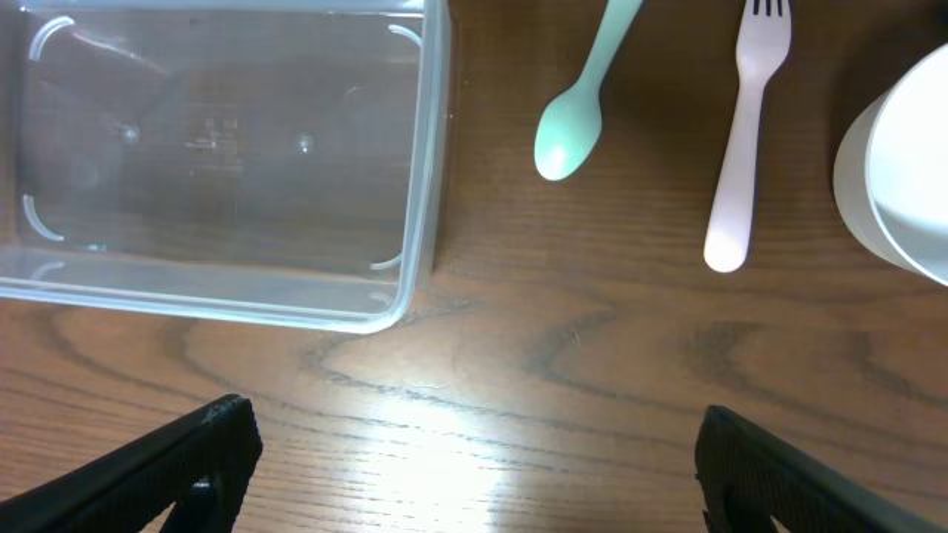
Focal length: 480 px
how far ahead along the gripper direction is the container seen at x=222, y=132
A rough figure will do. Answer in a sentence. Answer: That'd be 23 centimeters.
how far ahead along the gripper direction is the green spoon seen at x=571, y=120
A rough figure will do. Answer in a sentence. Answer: That'd be 20 centimeters.
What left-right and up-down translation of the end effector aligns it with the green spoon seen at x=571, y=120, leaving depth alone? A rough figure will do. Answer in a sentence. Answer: Move 5 centimeters right and 3 centimeters up to align with the green spoon seen at x=571, y=120.
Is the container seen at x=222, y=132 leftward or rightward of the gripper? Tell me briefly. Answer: Left for the container seen at x=222, y=132.
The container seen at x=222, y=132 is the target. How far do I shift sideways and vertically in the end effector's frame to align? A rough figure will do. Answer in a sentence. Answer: In the end effector's frame, pointing the fingers straight at the container seen at x=222, y=132 calls for a shift of 16 centimeters left and 2 centimeters up.
